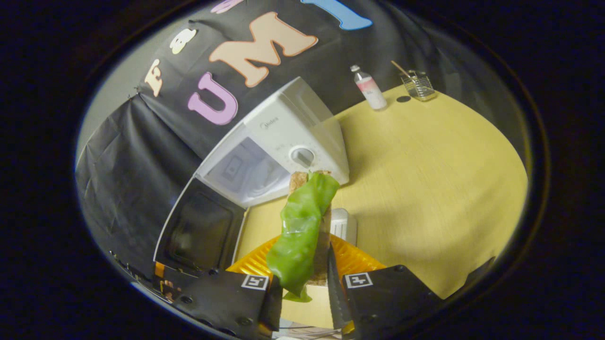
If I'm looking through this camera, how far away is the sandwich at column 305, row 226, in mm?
101 mm
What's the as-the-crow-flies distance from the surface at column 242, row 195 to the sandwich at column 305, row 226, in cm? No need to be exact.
44 cm
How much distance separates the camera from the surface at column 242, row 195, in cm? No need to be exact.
49 cm
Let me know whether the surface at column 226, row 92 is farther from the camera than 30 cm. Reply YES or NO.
YES
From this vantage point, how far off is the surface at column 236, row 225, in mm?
458 mm
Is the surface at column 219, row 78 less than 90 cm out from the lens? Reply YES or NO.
YES
